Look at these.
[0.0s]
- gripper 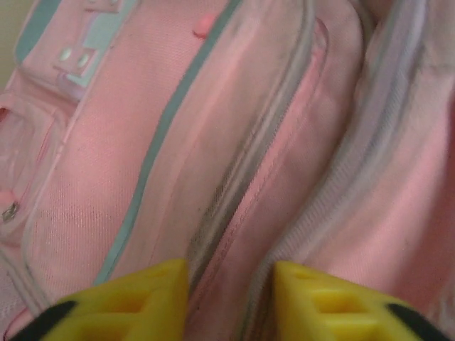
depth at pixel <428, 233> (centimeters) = 10.0
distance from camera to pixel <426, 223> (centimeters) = 10.0
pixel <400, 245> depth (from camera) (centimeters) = 10.2
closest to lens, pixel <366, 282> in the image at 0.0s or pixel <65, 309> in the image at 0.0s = pixel <65, 309> in the image at 0.0s
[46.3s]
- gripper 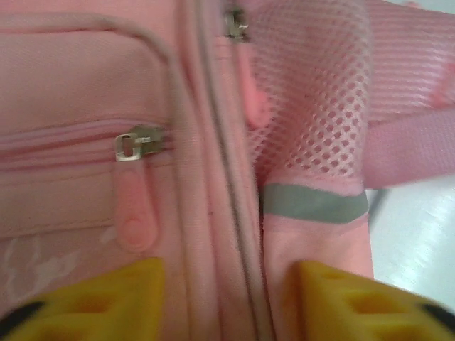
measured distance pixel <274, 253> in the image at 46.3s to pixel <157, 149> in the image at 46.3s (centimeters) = 5.1
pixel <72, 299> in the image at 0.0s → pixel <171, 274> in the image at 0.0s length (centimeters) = 2.5
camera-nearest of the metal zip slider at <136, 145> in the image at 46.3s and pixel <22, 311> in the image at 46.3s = pixel <22, 311> in the image at 46.3s
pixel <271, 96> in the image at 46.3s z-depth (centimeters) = 10.2
